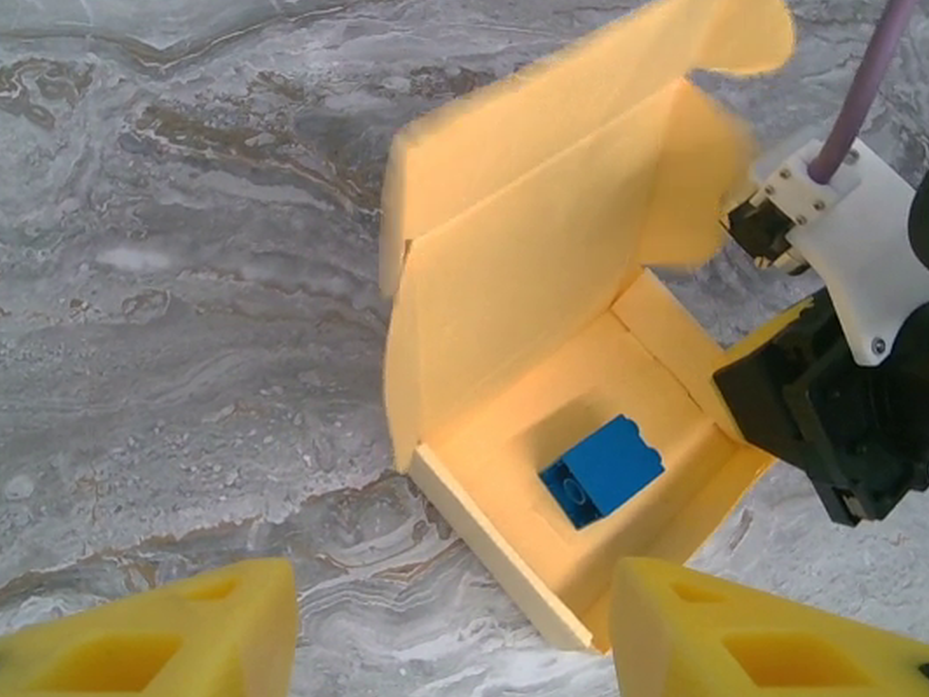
Direction to move the gripper sideways, toward the paper box near (x=587, y=170): right.
Seen from the camera, the offset of the blue cube near (x=612, y=463) from the paper box near (x=587, y=170) is 0.9 in to the right, 4.6 in down and 2.4 in forward.
